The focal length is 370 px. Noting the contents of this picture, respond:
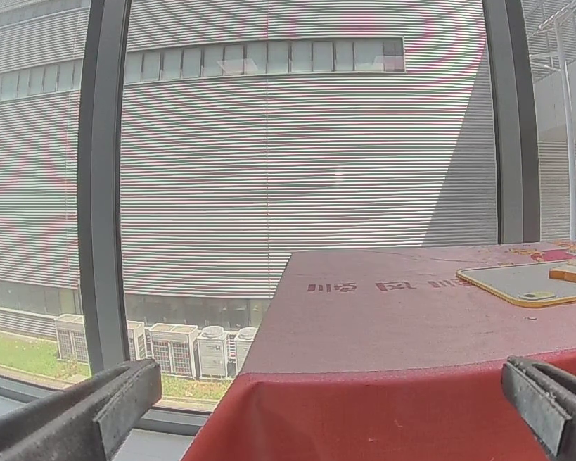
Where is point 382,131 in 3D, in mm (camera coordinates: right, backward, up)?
(327, -1207, 338)

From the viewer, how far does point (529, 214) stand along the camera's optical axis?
1.03 m

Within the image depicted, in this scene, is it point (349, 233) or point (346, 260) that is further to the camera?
point (349, 233)

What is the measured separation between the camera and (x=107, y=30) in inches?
44.77

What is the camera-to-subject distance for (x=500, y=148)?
114.0cm

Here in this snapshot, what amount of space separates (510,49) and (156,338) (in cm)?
164.7

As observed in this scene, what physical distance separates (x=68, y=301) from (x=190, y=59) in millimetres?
1054

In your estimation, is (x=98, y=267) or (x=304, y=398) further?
(x=98, y=267)

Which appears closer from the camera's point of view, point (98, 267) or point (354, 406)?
point (354, 406)

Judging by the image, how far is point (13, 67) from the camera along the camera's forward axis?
127.3cm

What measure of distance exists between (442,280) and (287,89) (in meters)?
0.94

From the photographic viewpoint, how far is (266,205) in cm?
127.4

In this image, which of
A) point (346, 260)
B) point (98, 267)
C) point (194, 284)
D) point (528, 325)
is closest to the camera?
point (528, 325)

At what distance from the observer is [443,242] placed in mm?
1228

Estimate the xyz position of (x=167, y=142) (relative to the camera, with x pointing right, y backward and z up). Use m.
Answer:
(-0.441, -1.283, 0.313)

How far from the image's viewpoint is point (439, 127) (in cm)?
118.6

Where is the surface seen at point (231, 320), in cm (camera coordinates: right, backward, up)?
(-20.9, -133.4, -33.0)

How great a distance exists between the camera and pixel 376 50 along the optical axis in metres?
1.17

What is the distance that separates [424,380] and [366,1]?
4.337 ft

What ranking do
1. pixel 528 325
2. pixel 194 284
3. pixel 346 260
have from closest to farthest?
1. pixel 528 325
2. pixel 346 260
3. pixel 194 284

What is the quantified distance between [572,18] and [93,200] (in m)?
1.95

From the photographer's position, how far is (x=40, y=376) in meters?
1.43

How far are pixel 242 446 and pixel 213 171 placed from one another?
1.13m
